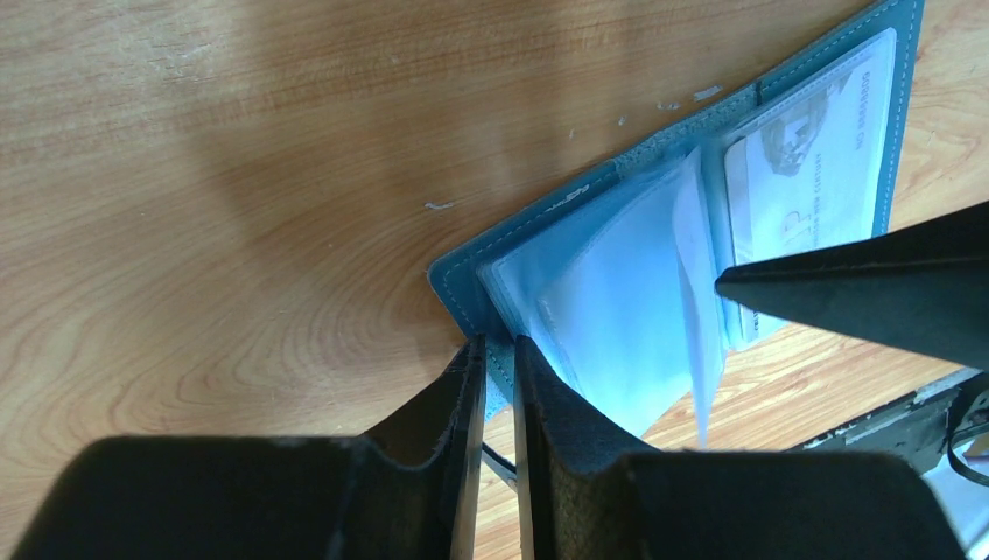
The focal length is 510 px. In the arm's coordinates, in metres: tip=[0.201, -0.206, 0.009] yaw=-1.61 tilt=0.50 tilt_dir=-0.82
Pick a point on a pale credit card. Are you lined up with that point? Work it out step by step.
Pale credit card: at (805, 158)
Where the gripper would land: (493, 334)
Gap right in the picture ≈ 0.093 m
Gap up in the picture ≈ 0.050 m
Picture right, in the arm's axes = (cos(yaw), sin(yaw)) = (cos(-1.61), sin(-1.61)) = (-0.039, -0.999)
Picture up, in the arm's axes = (-sin(yaw), cos(yaw)) = (0.999, -0.039)
Move = gap right × picture right + gap up × picture up = 0.093 × (-0.039, -0.999) + 0.050 × (0.999, -0.039) = (0.046, -0.095) m
Target = tip + move = (0.201, -0.206) + (0.046, -0.095) = (0.247, -0.301) m
Distance to move = √(0.046² + (-0.095)²) = 0.106 m
Lined up (within 0.02 m)? 0.106 ≥ 0.02, so no
